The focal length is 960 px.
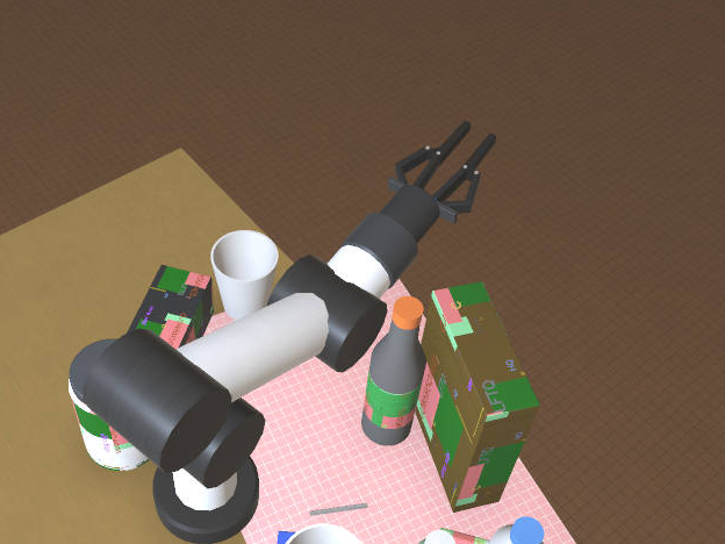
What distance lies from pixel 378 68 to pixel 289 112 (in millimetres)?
293

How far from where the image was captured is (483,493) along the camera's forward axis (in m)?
1.06

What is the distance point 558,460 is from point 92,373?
1205mm

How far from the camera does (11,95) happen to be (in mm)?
2341

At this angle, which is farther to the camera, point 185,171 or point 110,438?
point 185,171

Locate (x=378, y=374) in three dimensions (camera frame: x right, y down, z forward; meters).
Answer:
(0.017, 0.110, 1.026)

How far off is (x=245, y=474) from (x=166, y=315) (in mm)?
216

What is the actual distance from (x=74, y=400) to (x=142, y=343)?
203 millimetres

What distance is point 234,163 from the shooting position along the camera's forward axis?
2.25 metres

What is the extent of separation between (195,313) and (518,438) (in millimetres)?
411

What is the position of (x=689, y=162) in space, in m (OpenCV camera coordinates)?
(0.801, -0.269, 2.374)

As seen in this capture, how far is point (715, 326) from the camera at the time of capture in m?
2.06

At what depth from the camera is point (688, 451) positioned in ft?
6.10

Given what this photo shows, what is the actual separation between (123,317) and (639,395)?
1135 millimetres

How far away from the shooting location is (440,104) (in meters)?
2.44

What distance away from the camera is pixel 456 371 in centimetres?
98.0

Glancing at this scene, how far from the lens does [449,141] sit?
3.725 feet

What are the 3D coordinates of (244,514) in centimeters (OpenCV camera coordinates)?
(-12.7, 26.0, 102.4)

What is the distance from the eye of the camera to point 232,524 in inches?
40.00
